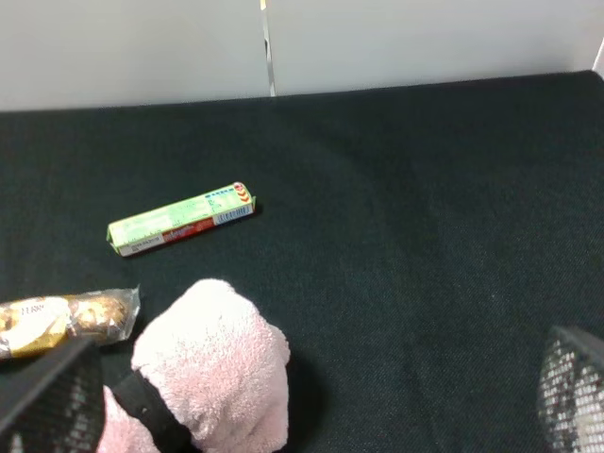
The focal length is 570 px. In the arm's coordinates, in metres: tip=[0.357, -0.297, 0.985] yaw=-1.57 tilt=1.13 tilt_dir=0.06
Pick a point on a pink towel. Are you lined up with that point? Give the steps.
Pink towel: at (212, 373)
Spot straight below the gripper: below the image
Gap right in the image ≈ -0.086 m
Gap up in the image ≈ 0.112 m
Image right, in the arm's axes = (cos(yaw), sin(yaw)) = (cos(-1.57), sin(-1.57)) = (0.001, -1.000)
Image up, in the arm's axes = (-sin(yaw), cos(yaw)) = (1.000, 0.001)
Move = gap right × image right + gap up × image up = -0.086 × (0.001, -1.000) + 0.112 × (1.000, 0.001) = (0.112, 0.086) m
Goal = tip + move = (0.357, -0.297) + (0.112, 0.086) = (0.469, -0.211) m
Distance to move = √(0.112² + 0.086²) = 0.141 m
Lined up (within 0.02 m)? 0.141 ≥ 0.02, so no
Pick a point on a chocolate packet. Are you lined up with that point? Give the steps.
Chocolate packet: at (61, 321)
Spot straight below the gripper: below the image
Gap right in the image ≈ -0.218 m
Gap up in the image ≈ 0.183 m
Image right, in the arm's axes = (cos(yaw), sin(yaw)) = (cos(-1.57), sin(-1.57)) = (0.001, -1.000)
Image up, in the arm's axes = (-sin(yaw), cos(yaw)) = (1.000, 0.001)
Move = gap right × image right + gap up × image up = -0.218 × (0.001, -1.000) + 0.183 × (1.000, 0.001) = (0.183, 0.218) m
Goal = tip + move = (0.357, -0.297) + (0.183, 0.218) = (0.540, -0.079) m
Distance to move = √(0.183² + 0.218²) = 0.285 m
Lined up (within 0.02 m)? 0.285 ≥ 0.02, so no
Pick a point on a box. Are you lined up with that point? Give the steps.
Box: at (179, 220)
Spot straight below the gripper: below the image
Gap right in the image ≈ -0.148 m
Gap up in the image ≈ 0.295 m
Image right, in the arm's axes = (cos(yaw), sin(yaw)) = (cos(-1.57), sin(-1.57)) = (0.001, -1.000)
Image up, in the arm's axes = (-sin(yaw), cos(yaw)) = (1.000, 0.001)
Move = gap right × image right + gap up × image up = -0.148 × (0.001, -1.000) + 0.295 × (1.000, 0.001) = (0.295, 0.148) m
Goal = tip + move = (0.357, -0.297) + (0.295, 0.148) = (0.652, -0.149) m
Distance to move = √(0.295² + 0.148²) = 0.330 m
Lined up (within 0.02 m)? 0.330 ≥ 0.02, so no
